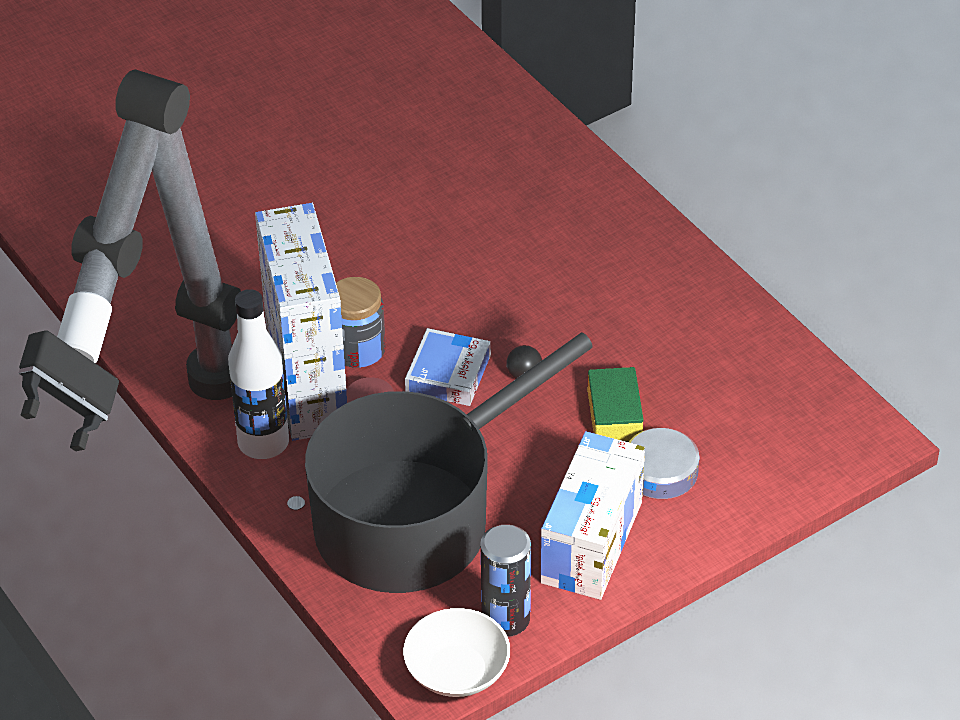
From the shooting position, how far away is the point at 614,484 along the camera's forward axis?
2.800 metres

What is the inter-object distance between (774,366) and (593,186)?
38.1cm

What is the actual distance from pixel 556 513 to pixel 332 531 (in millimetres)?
244

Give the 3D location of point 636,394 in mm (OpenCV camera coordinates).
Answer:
(182, 40, 2974)

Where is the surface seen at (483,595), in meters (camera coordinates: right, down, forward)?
(0.004, 0.252, 2.743)

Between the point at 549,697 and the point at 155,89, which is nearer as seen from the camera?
the point at 155,89

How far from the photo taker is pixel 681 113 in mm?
4610

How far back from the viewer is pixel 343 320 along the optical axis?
3001 mm

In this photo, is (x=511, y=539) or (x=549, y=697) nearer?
(x=511, y=539)

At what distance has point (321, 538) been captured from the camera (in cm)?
282.6

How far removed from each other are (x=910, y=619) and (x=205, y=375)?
51.51 inches

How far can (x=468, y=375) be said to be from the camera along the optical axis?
3013mm

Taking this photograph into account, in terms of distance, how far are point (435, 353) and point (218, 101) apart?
57.3 cm

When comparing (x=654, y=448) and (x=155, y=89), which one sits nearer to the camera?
(x=155, y=89)

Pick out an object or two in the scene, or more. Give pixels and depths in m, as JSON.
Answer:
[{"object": "box", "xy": [448, 366], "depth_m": 3.023}, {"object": "pot", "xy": [408, 482], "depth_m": 2.926}]

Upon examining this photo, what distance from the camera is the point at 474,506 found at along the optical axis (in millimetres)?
2786

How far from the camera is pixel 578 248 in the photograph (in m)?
3.197

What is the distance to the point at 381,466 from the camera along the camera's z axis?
2943 millimetres
